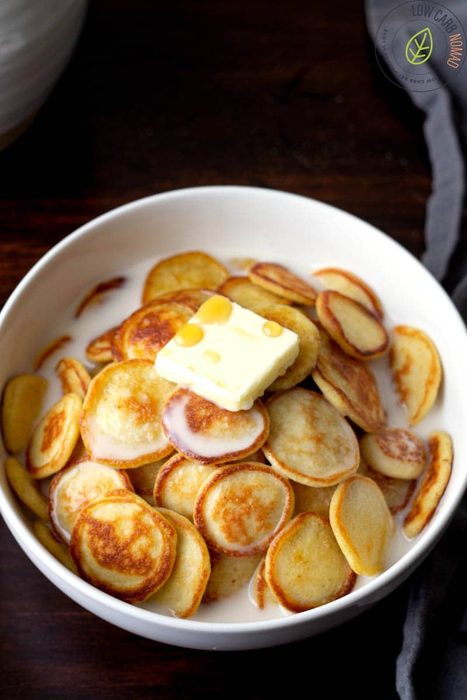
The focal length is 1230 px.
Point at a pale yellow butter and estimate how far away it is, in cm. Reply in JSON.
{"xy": [230, 357], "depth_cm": 37.2}
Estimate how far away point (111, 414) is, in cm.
37.6
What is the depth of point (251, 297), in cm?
41.3
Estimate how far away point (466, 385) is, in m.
0.39
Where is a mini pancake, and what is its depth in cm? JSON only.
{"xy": [123, 546], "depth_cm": 36.0}
